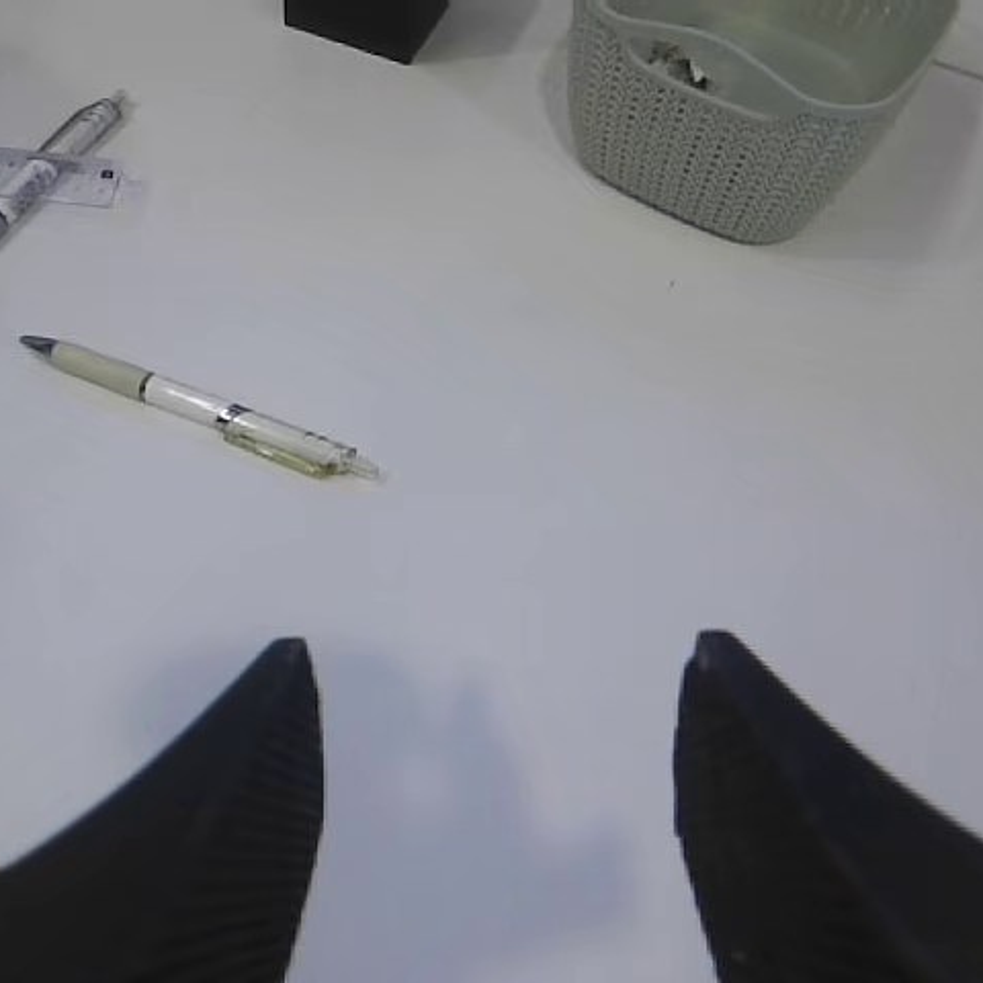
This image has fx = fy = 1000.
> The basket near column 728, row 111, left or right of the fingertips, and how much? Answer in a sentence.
In the left-right direction, the basket near column 728, row 111 is displaced from the claw by 10.3cm to the right.
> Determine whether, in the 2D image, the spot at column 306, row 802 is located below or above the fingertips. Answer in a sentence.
In the 2D image, the spot at column 306, row 802 is below the fingertips.
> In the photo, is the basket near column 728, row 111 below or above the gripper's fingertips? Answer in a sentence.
The basket near column 728, row 111 appears above the gripper's fingertips in the photo.
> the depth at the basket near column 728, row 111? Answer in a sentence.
Along the camera's viewing axis, the basket near column 728, row 111 is 41.8cm out.
